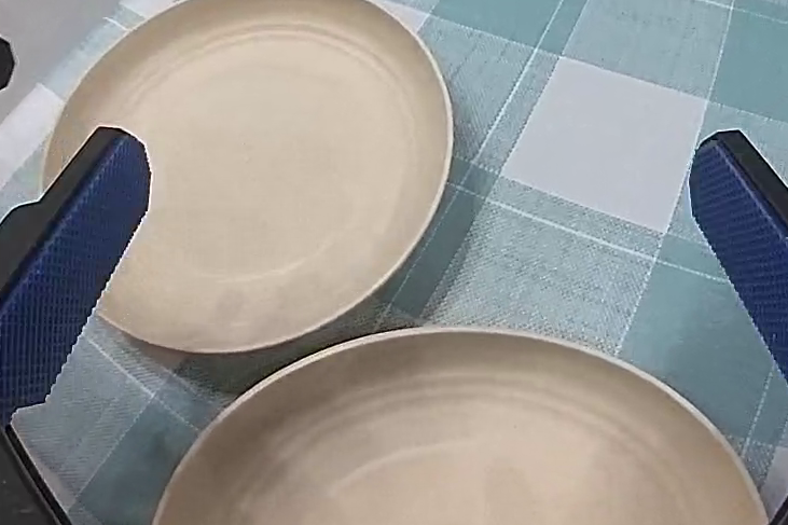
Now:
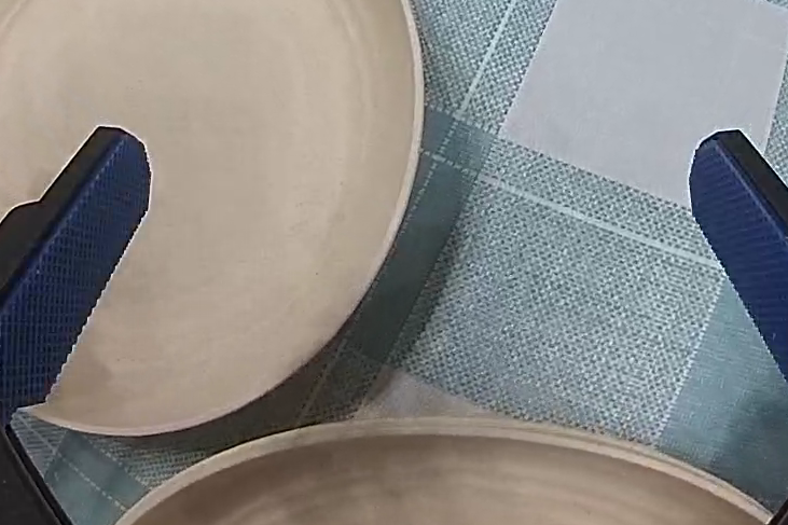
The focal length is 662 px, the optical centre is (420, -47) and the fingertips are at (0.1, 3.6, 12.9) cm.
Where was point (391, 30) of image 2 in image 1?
[434, 105]
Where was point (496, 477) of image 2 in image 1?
[491, 379]
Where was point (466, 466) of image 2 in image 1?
[470, 369]
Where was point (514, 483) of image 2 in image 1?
[503, 386]
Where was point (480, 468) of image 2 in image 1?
[480, 371]
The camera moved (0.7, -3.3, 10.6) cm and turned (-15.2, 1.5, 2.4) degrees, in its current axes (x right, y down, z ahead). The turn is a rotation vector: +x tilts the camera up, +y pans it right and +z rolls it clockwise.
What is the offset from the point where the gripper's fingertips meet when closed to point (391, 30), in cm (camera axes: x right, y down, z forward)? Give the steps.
Match in image 1: (434, 105)
Lens distortion: small
With the camera's turn undone = (434, 105) rotated by (15.2, -1.5, -2.4) degrees = (419, -74)
Shift in y = -74 - 30 = -104 px
Pixels from centre = -74 - (-47) = -27 px
Depth = (focal length * move down - pixels from centre * move ahead) / shift = (662 * (-3.3) - (-27) * 10.6) / (-104) = (-2184.6 - (-286.2)) / (-104) = -1898.4 / (-104) = 18.3 cm
Right of the camera = (x - centre x) * depth / focal length = (391 - 420) * 18.3 / 662 = -0.8 cm
Down from the camera = (y - centre y) * depth / focal length = (30 - (-47)) * 18.3 / 662 = 2.1 cm
Offset = (right, down, depth) - fingertips = (-0.8, 2.1, 18.3) - (0.1, 3.6, 12.9) = (-0.9, -1.5, 5.4) cm
If I closed now, would that point be between the fingertips? no
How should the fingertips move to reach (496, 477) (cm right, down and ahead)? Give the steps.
Match in image 1: (491, 379)
Lens distortion: too large to triangulate
Depth ≈ 12.1 cm
Right of the camera ≈ 1.8 cm
Down from the camera ≈ 12.6 cm
Offset = (right, down, depth) - fingertips = (1.8, 12.6, 12.1) - (0.1, 3.6, 12.9) = (1.7, 9.0, -0.8) cm
If I closed now, would that point be between the fingertips? no
